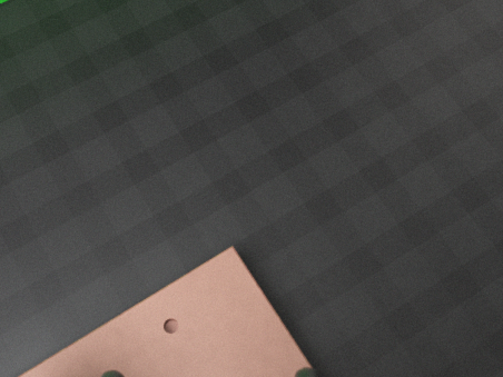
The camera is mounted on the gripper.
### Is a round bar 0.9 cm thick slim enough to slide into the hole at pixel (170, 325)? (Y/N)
N

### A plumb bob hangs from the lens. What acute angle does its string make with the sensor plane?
68°

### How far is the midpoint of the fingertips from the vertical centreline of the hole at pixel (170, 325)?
2.7 cm

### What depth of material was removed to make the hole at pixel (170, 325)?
0.3 cm

